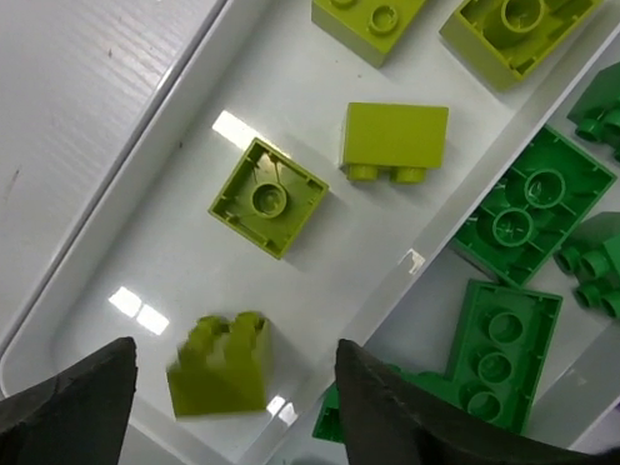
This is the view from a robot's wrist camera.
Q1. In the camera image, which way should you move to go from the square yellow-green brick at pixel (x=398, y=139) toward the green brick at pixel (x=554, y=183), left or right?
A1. right

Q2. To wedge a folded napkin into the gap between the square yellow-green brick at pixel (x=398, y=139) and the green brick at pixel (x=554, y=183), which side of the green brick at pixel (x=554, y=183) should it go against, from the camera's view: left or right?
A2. left

